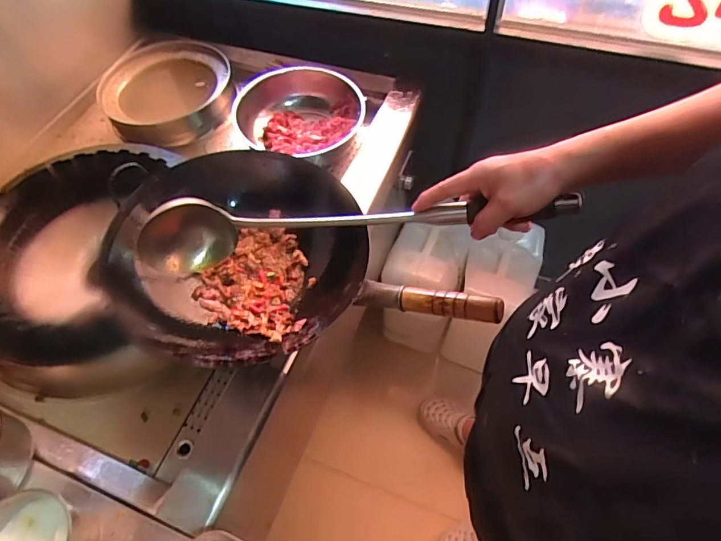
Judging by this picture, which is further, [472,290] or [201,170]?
[472,290]

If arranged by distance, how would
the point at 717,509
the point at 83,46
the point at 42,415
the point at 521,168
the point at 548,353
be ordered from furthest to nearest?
the point at 83,46 > the point at 42,415 > the point at 521,168 > the point at 548,353 > the point at 717,509

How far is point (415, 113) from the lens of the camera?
102.7 cm

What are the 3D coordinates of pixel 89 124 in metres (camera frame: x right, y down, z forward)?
(-0.666, -0.357, 1.112)

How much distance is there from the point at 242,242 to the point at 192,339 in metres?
0.249

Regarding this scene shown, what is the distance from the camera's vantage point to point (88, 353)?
74.5 cm

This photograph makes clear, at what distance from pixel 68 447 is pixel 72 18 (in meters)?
1.218

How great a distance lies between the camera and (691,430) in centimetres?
19.6

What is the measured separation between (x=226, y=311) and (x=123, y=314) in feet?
0.618

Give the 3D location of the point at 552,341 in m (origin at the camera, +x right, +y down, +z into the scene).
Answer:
(0.135, 0.050, 0.319)

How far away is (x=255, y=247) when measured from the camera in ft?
2.581

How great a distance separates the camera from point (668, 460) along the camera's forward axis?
202mm

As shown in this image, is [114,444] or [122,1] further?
[122,1]

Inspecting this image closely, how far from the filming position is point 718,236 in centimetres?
22.0

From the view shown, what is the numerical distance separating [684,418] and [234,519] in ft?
4.074

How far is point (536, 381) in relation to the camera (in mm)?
322

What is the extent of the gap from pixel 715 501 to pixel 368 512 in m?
1.240

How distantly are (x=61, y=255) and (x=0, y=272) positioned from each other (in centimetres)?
9.7

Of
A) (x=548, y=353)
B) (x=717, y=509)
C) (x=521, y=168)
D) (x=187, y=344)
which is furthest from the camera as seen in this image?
(x=187, y=344)

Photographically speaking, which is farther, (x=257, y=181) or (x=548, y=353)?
(x=257, y=181)

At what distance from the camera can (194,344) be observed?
57.8 centimetres

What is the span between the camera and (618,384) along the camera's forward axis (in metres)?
0.245

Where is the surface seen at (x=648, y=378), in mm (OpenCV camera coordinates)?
(144, 54, 227)
